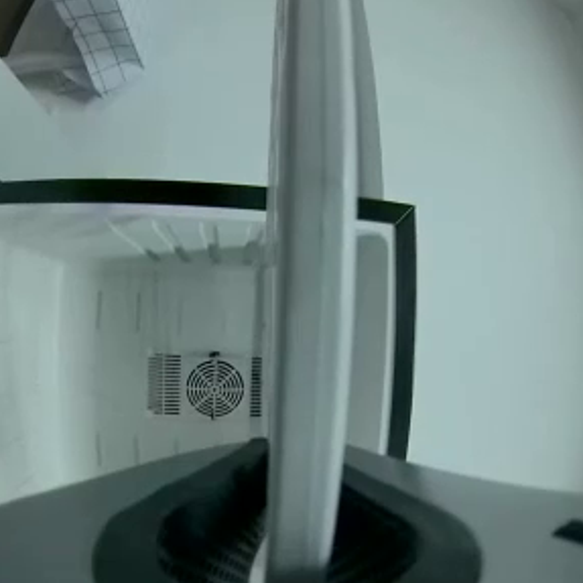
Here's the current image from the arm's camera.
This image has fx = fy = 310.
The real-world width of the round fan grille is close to 8.0 cm.
